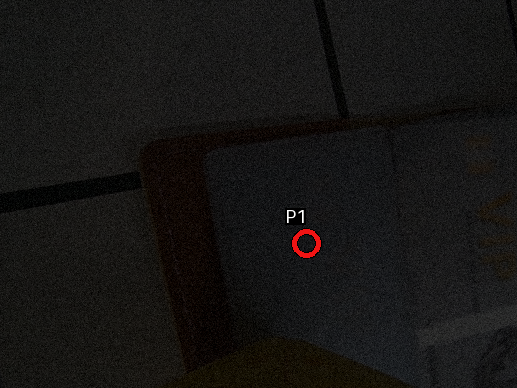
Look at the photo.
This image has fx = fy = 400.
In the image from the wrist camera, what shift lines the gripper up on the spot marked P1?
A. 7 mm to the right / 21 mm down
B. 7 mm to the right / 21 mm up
B
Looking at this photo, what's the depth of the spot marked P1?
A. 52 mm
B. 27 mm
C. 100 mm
C
